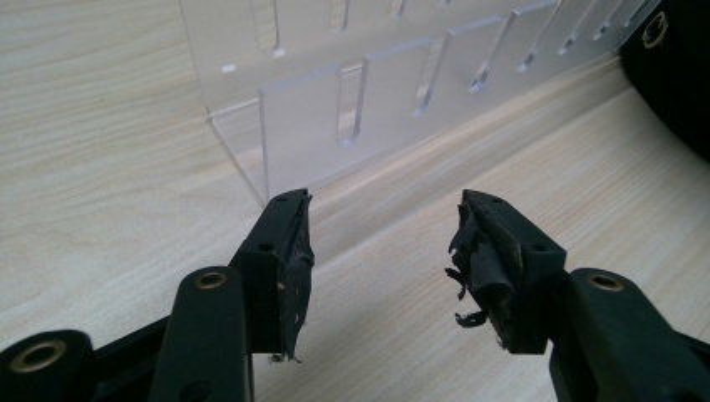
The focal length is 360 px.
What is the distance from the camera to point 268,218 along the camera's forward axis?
86 millimetres

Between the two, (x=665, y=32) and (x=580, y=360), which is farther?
(x=665, y=32)

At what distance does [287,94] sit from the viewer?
0.351 feet

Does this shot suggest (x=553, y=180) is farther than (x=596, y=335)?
Yes

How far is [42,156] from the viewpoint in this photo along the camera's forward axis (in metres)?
0.158

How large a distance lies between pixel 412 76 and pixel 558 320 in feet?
0.324

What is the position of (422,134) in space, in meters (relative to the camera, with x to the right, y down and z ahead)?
(0.035, -0.034, 0.188)

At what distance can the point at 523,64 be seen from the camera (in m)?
0.192

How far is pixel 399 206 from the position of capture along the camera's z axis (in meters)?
0.174

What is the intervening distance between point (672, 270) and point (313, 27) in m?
0.215

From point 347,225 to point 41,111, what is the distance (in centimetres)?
15.5

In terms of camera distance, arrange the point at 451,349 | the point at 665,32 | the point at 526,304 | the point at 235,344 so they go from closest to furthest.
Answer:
the point at 235,344, the point at 526,304, the point at 451,349, the point at 665,32

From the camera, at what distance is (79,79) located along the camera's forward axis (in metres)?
0.185

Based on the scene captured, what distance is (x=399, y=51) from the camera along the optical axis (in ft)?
0.397

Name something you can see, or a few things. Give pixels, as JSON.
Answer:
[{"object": "rack", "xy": [352, 101]}]

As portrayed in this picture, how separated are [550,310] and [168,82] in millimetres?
203

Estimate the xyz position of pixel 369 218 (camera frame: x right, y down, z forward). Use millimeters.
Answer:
(6, 8, 167)

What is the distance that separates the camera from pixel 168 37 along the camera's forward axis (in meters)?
0.213
